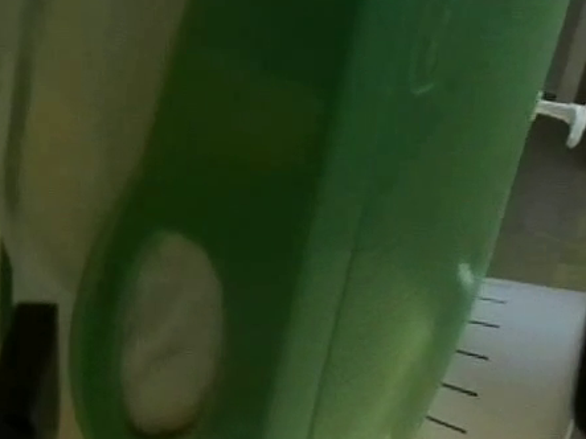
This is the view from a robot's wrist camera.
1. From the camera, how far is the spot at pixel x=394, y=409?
9.7 in
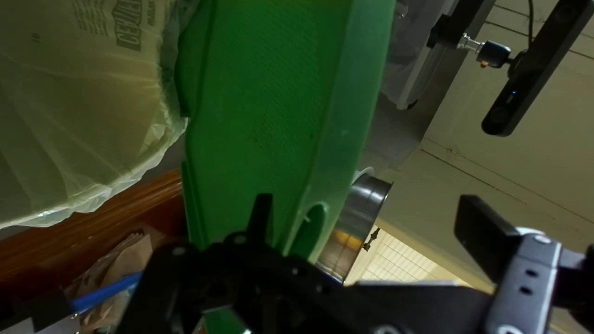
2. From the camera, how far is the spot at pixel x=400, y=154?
44.4 in
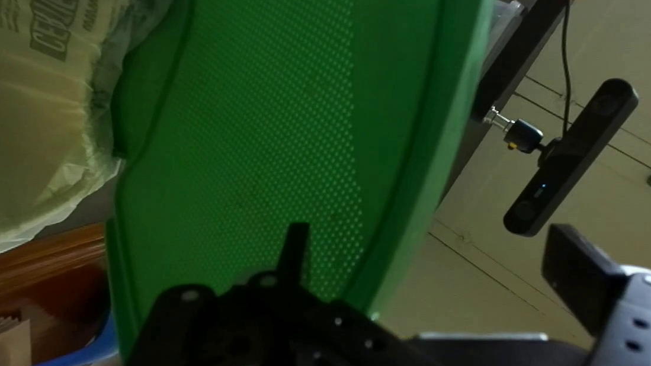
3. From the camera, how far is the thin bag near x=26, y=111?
9.8 in
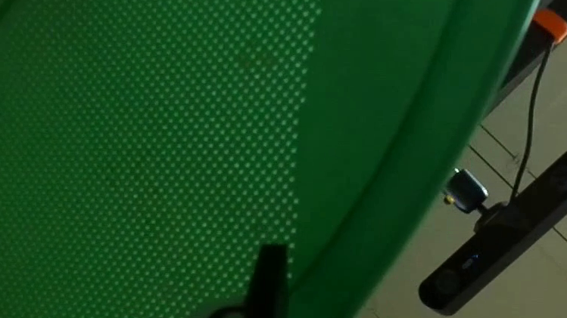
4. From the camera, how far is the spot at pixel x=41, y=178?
8.6 in
